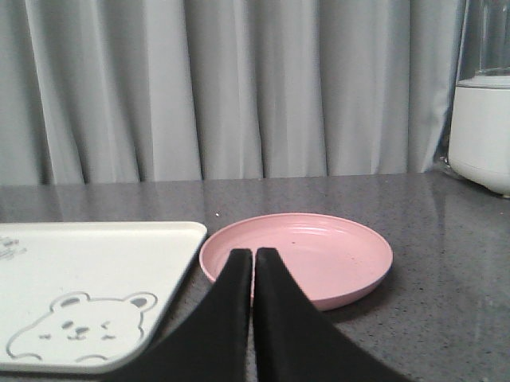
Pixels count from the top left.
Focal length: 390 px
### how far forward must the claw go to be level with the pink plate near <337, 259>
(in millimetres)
277 mm.

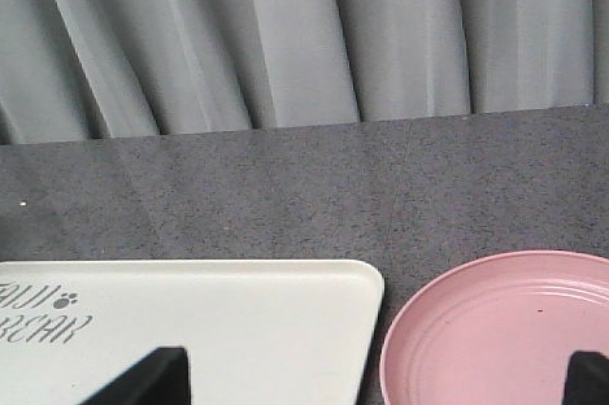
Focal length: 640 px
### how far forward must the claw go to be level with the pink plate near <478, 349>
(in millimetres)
269 mm.

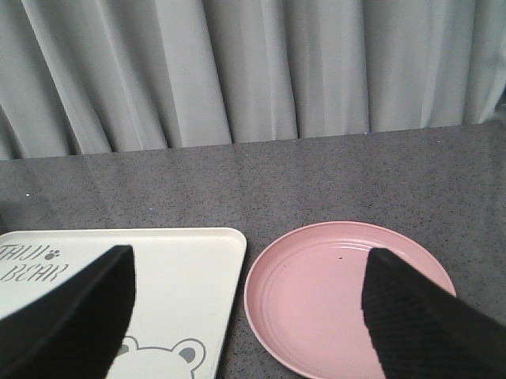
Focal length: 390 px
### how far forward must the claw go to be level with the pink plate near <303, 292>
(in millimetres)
245 mm.

